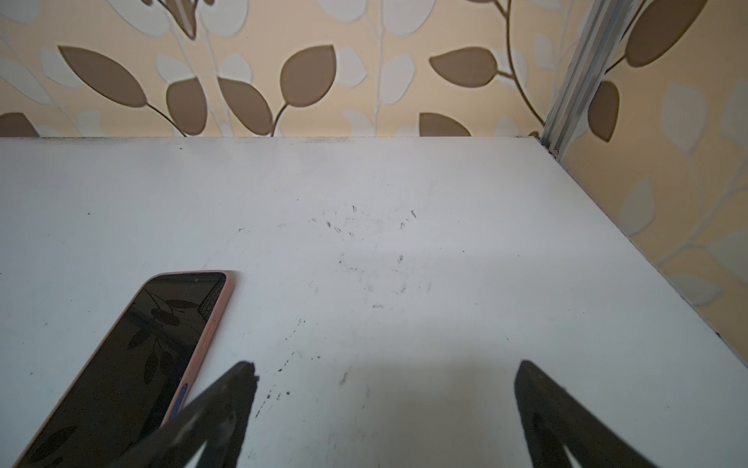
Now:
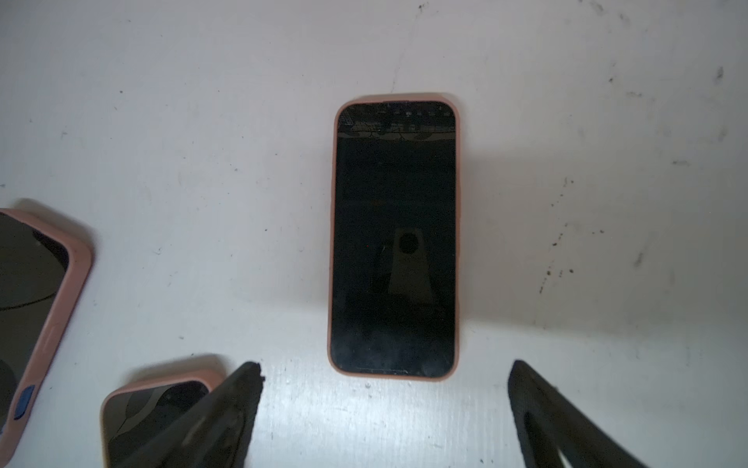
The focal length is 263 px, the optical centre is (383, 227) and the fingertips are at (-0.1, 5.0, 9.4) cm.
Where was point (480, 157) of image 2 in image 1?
[244, 307]
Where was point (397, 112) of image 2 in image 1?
[189, 280]
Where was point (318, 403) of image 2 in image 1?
out of view
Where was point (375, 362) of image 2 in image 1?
out of view
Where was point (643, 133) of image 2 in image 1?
[355, 290]
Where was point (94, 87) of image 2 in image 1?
out of view
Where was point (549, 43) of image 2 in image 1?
[308, 245]
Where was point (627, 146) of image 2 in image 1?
[344, 297]
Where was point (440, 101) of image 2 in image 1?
[220, 272]
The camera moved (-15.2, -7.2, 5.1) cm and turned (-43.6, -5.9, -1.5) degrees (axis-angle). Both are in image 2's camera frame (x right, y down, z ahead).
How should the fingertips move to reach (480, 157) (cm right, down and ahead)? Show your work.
Match in image 1: (244, 307)
Lens distortion: small
With the camera's turn undone = (244, 307) rotated by (43.6, 5.9, 1.5) degrees = (270, 92)
Parallax in x = 270 − 480 = -210 px
Pixels from centre = 270 − 383 = -113 px
Depth = (focal length × move right − pixels from centre × move ahead) ÷ parallax = (263 × (-15.2) − (-113) × 5.1) ÷ (-210) = (-3997.6 − (-576.3)) ÷ (-210) = -3421.3 ÷ (-210) = 16.3 cm
Right of the camera ≈ 6.0 cm
Down from the camera ≈ -4.1 cm
From the fingertips = (right, down, depth) − fingertips = (6.0, -4.1, 16.3) − (-0.1, 5.0, 9.4) = (6.1, -9.1, 6.9) cm
Between the fingers? no
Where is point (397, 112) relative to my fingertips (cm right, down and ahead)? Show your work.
Match in image 1: (189, 280)
Lens distortion: small
With the camera's turn undone = (189, 280) rotated by (43.6, 5.9, 1.5) degrees = (203, 59)
Parallax in x = 203 − 397 = -194 px
Pixels from centre = 203 − 383 = -180 px
Depth = (focal length × move right − pixels from centre × move ahead) ÷ parallax = (263 × (-15.2) − (-180) × 5.1) ÷ (-194) = (-3997.6 − (-918)) ÷ (-194) = -3079.6 ÷ (-194) = 15.9 cm
Right of the camera ≈ 0.9 cm
Down from the camera ≈ -6.5 cm
From the fingertips = (right, down, depth) − fingertips = (0.9, -6.5, 15.9) − (-0.1, 5.0, 9.4) = (1.0, -11.5, 6.5) cm
Between the fingers? no
